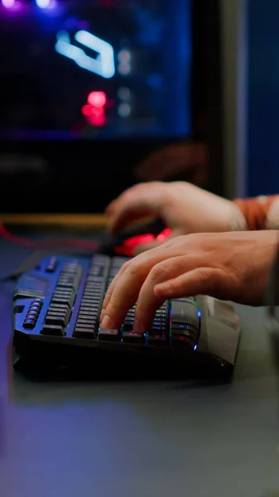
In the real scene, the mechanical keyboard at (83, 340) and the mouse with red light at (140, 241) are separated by 306 mm, point to point.
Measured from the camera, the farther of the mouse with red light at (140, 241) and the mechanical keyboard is the mouse with red light.
